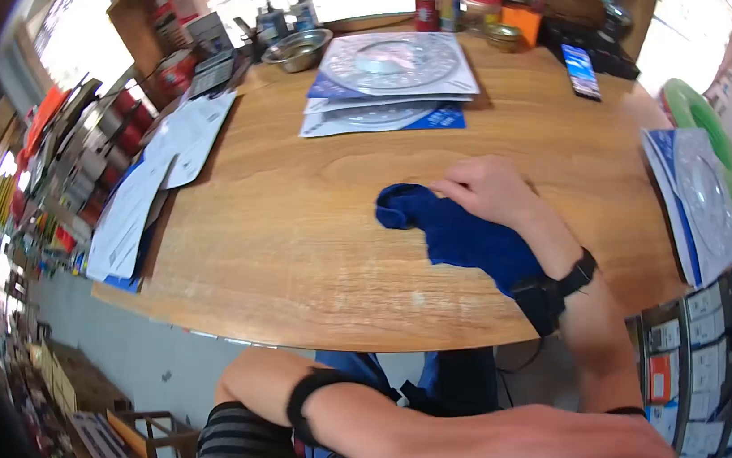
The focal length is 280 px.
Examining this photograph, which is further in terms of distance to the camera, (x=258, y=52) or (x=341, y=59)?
(x=258, y=52)

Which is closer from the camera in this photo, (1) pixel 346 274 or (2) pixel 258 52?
(1) pixel 346 274

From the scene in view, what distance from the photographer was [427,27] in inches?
22.14

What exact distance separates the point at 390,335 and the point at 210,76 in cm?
77.1

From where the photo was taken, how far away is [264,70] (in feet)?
2.03

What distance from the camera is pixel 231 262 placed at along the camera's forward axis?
14.43 inches

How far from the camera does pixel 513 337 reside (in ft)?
0.84

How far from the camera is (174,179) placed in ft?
1.46

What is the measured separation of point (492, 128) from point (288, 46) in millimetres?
533

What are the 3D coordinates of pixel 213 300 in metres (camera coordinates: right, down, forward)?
(-0.226, 0.105, 0.351)

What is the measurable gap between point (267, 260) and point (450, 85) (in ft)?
1.25

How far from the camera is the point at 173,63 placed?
1.888 feet

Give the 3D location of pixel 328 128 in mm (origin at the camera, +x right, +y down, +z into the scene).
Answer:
(-65, -168, 440)

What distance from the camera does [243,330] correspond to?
0.33m

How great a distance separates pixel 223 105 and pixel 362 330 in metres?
0.57

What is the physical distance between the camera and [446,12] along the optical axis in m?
0.53

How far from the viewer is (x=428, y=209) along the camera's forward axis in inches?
12.02

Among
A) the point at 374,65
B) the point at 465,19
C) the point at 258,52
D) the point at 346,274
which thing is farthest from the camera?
the point at 258,52

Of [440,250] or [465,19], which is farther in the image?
[465,19]

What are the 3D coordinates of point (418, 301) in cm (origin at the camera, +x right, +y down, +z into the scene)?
(5.8, 8.1, 29.9)

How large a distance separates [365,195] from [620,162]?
1.430 ft

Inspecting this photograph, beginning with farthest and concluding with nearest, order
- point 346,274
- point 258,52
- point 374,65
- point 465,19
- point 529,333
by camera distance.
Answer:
point 258,52 → point 465,19 → point 374,65 → point 346,274 → point 529,333

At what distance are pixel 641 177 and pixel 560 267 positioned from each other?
0.975 feet
